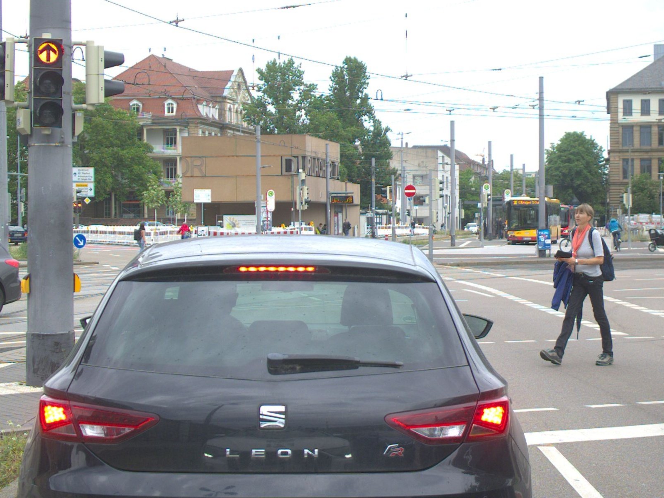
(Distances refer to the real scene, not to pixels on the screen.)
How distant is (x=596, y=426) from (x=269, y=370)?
6.85 m

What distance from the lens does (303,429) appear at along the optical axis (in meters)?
4.30

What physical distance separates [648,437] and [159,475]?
6722 millimetres

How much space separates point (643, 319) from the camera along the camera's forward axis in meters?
23.7

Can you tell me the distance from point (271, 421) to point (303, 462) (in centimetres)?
17

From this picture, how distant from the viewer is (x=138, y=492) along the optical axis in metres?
4.35

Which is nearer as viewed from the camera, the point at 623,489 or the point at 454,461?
the point at 454,461

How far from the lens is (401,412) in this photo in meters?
4.38

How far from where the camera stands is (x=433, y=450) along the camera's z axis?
4355 mm

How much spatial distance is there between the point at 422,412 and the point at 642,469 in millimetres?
4956

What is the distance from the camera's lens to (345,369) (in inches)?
175

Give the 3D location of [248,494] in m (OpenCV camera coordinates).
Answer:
(-0.25, 0.73, 4.27)

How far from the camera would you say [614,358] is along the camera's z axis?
52.2 feet

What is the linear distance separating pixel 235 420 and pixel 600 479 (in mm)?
4794

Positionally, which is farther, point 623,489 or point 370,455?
point 623,489

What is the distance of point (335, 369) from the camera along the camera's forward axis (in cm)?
438

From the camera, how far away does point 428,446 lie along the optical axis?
443 centimetres

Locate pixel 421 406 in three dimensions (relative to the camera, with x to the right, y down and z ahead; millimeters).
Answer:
(278, 485, 4396)

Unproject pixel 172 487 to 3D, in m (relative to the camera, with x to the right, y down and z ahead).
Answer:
(-0.49, 0.72, 4.35)

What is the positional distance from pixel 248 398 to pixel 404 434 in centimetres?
49
